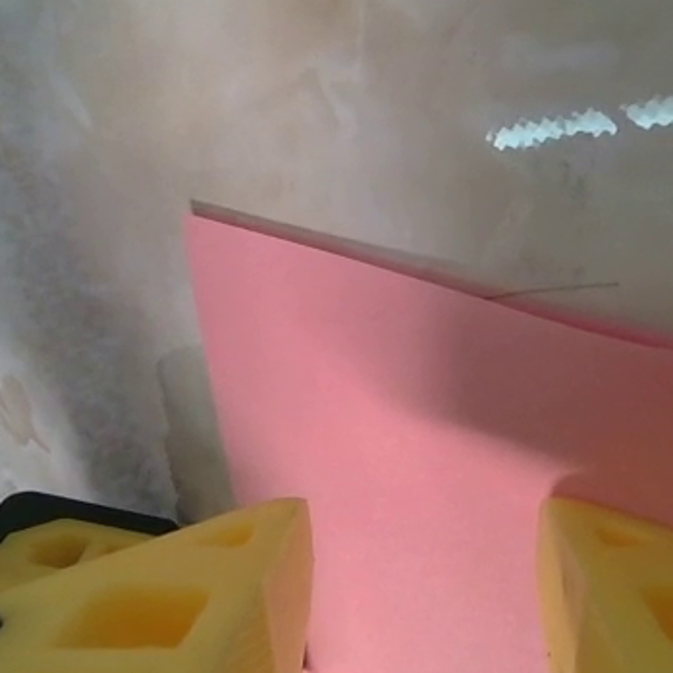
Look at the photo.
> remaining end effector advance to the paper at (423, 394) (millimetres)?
About 13 mm.
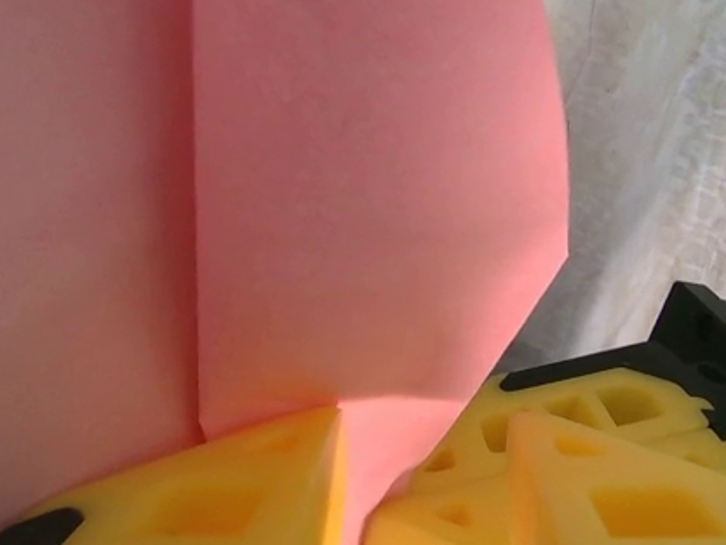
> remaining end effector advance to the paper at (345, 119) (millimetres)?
About 6 mm.
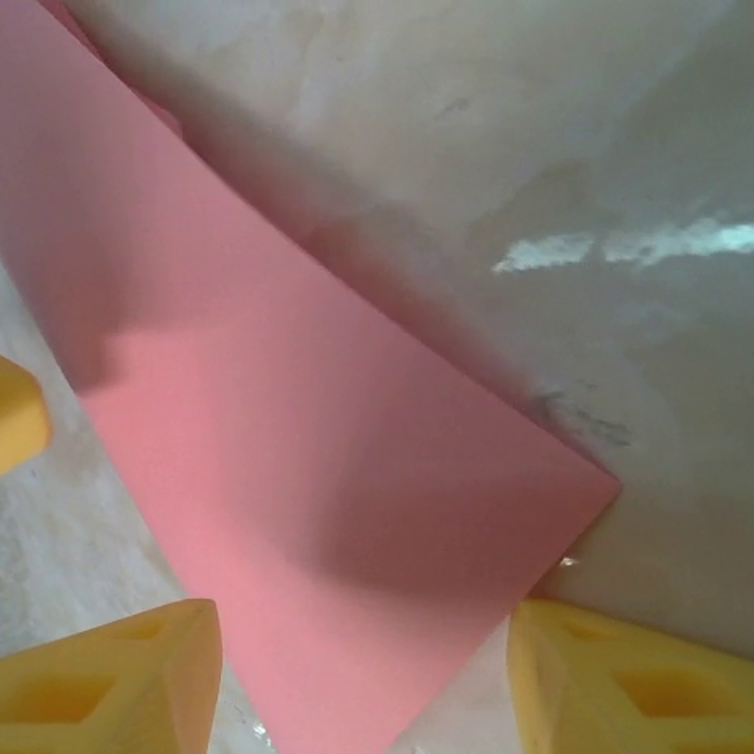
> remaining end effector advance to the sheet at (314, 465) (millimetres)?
About 27 mm.
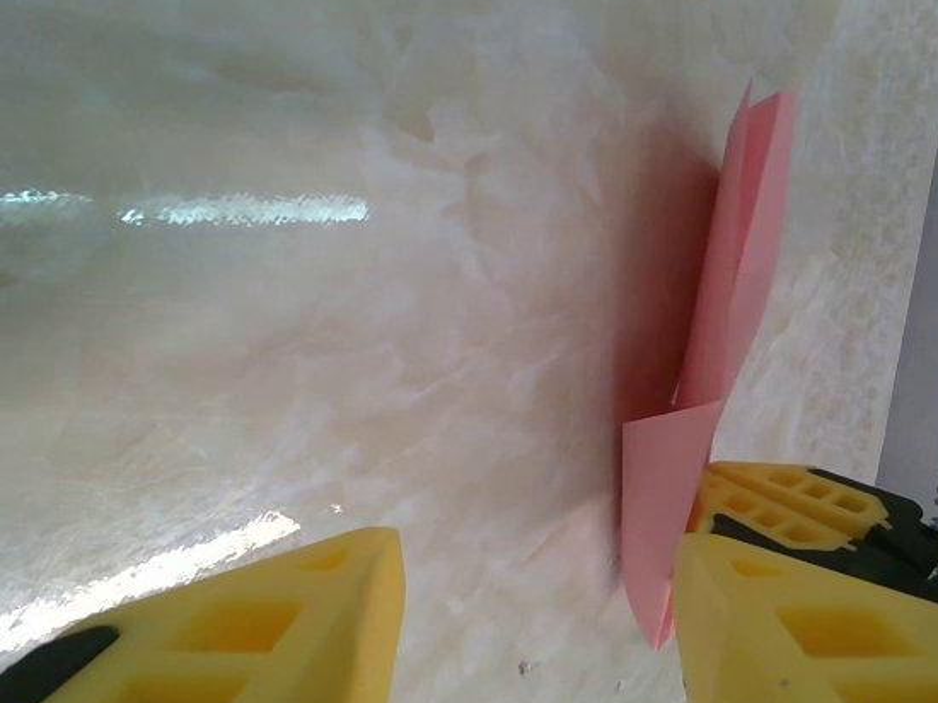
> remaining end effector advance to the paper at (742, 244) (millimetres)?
About 128 mm.
